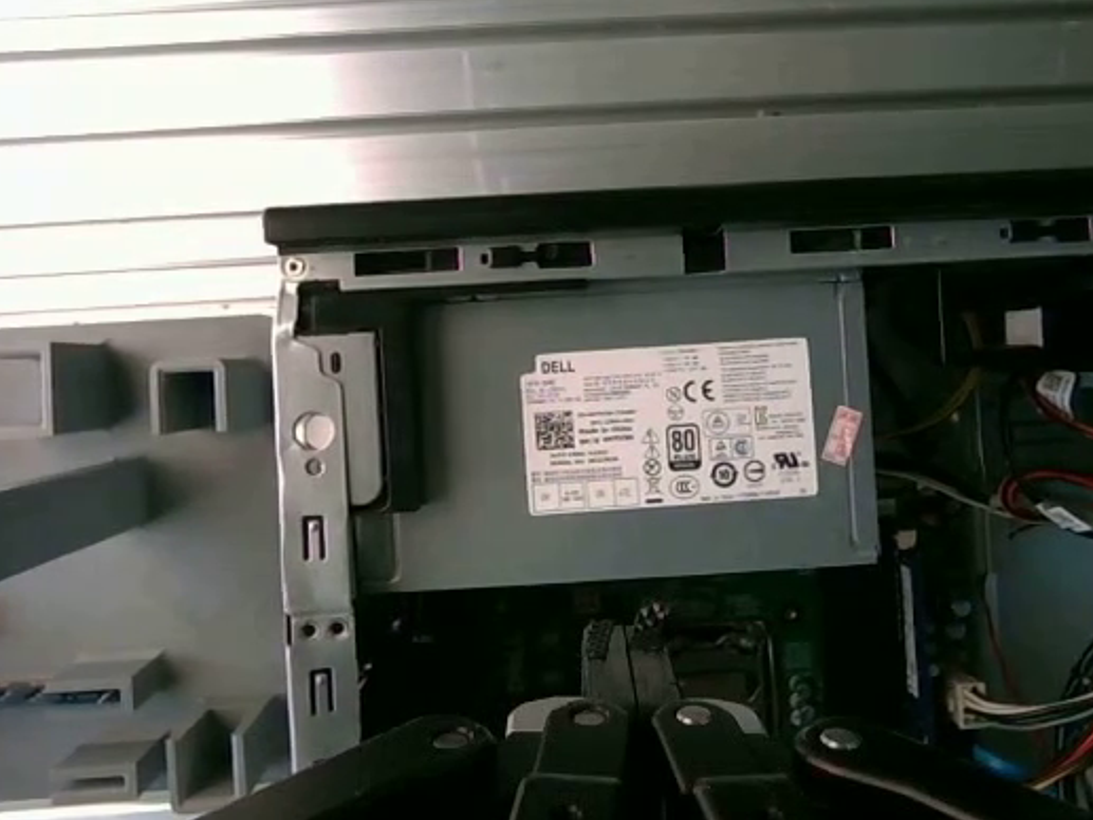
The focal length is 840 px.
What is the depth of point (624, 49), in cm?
38.6
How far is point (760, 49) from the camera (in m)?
0.387
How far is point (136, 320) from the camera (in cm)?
37.5
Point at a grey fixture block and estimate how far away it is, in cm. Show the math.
Pixel: (75, 373)
Edges: (38, 348), (48, 436)
Apparent span = √((48 - 38)² + (436 - 348)²) = 89 px
True span ≈ 3.6 cm
Depth = focal length × true span / apparent span = 840 × 3.6 / 89 = 34.0 cm
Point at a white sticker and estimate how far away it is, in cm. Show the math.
Pixel: (662, 425)
Edges: (525, 436), (812, 417)
Apparent span = √((812 - 525)² + (436 - 417)²) = 288 px
True span ≈ 7.7 cm
Depth = focal length × true span / apparent span = 840 × 7.7 / 288 = 22.5 cm
